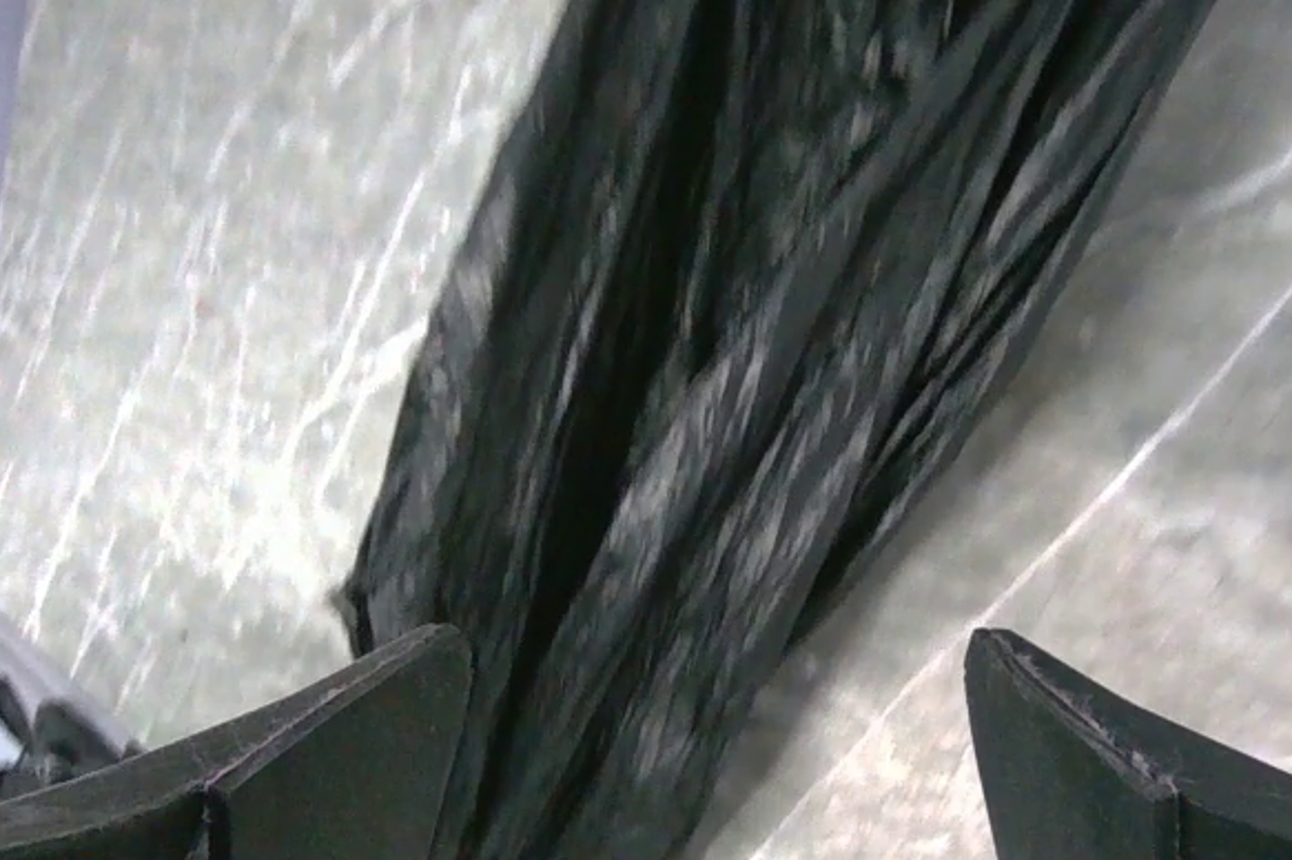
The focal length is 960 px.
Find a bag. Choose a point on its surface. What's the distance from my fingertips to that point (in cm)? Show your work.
Where the fingertips would meet: at (715, 648), depth ~ 14.9 cm
Bag: at (803, 178), depth ~ 25.4 cm
Forward = object depth - fingertip depth = 25.4 - 14.9 = 10.5 cm
Right of the fingertips ~ 1.9 cm
Down from the fingertips ~ -11.1 cm
Total distance = sqrt(forward**2 + right**2 + down**2) = sqrt(10.5**2 + 1.9**2 + (-11.1)**2) = 15.4 cm
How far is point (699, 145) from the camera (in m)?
0.256
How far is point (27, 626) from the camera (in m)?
0.594
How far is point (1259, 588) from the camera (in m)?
0.245
